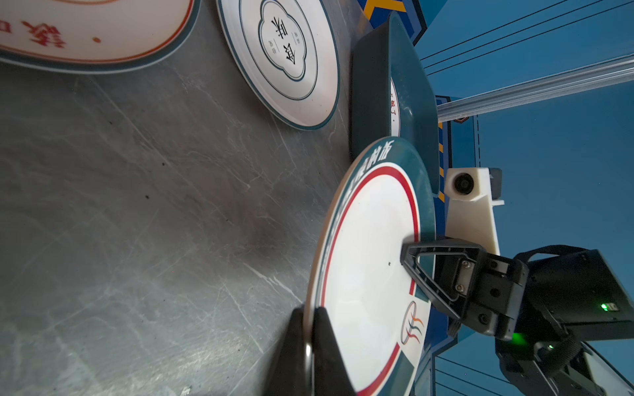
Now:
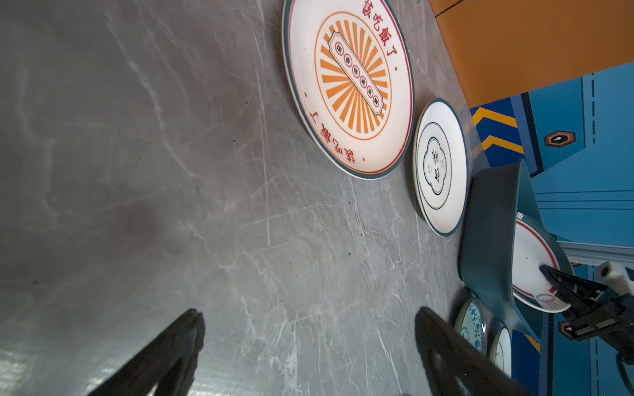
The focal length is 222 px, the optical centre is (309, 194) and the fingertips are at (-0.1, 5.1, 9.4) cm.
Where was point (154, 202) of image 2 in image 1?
out of view
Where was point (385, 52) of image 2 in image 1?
out of view
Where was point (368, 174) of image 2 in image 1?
[115, 63]
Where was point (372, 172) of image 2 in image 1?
[127, 58]
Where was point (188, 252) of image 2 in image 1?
out of view
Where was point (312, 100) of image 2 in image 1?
out of view
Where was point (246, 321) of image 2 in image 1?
out of view
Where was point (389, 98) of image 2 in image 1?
out of view
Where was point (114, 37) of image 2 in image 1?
out of view
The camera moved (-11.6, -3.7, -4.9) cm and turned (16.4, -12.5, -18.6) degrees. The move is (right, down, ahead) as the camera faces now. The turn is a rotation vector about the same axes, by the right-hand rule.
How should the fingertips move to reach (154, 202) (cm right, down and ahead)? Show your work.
In image 1: out of view, so can't triangulate
Depth by eye ≈ 12.0 cm
Right of the camera = (x − centre x) × depth ÷ focal length = (154 − 309) × 12.0 ÷ 222 = -8.4 cm
Down from the camera = (y − centre y) × depth ÷ focal length = (202 − 194) × 12.0 ÷ 222 = 0.4 cm
Offset = (right, down, depth) − fingertips = (-8.4, 0.4, 12.0) − (-0.1, 5.1, 9.4) = (-8.3, -4.7, 2.6) cm
Would closing now pinch that exact spot? no
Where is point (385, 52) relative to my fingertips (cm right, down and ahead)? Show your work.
In image 1: out of view, so can't triangulate
Depth by eye ≈ 25.0 cm
Right of the camera ≈ 8.6 cm
Down from the camera ≈ -14.9 cm
Offset = (right, down, depth) − fingertips = (8.6, -14.9, 25.0) − (-0.1, 5.1, 9.4) = (8.7, -20.0, 15.6) cm
Would closing now pinch that exact spot? no
